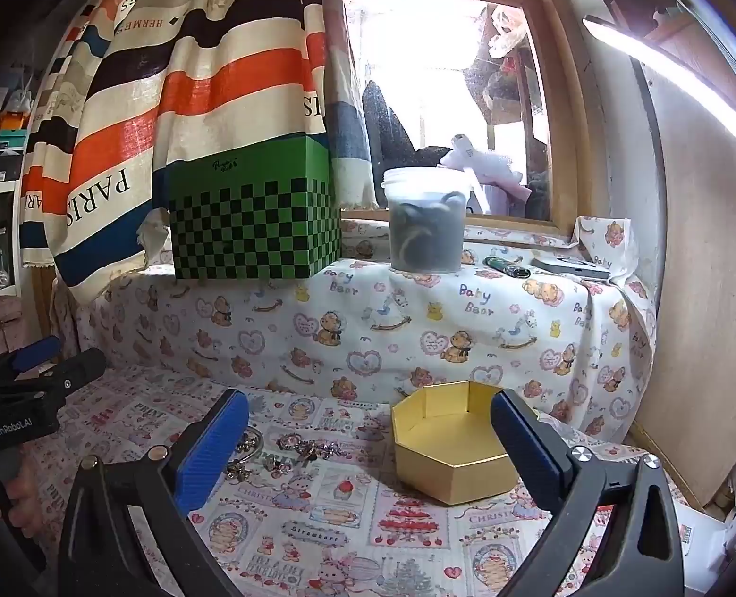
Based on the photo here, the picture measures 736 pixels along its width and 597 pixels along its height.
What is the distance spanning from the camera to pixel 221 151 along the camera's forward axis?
1.133ft

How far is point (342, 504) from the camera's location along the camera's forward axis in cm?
16.9

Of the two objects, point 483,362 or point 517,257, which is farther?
point 517,257

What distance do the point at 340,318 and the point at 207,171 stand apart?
0.678ft

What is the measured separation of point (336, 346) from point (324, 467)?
0.125 m

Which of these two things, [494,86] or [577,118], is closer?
[577,118]

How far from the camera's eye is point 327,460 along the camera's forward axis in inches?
8.49

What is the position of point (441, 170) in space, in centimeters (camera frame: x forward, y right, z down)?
(24.8, 6.8, -12.1)

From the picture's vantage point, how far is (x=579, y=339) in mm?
253

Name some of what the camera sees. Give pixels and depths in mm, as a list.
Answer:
- sparkling jewelry [305, 450]: 227 mm
- box [458, 473]: 154 mm

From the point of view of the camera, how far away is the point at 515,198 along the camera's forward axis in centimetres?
42.9

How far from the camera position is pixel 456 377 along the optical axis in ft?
0.939

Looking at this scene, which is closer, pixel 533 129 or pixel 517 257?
pixel 517 257

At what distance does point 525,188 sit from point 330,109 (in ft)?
1.136

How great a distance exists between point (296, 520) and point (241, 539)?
43mm

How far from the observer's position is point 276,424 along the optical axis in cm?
26.1

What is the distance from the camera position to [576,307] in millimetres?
245

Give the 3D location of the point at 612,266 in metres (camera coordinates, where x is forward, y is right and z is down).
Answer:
(0.270, 0.310, -0.044)
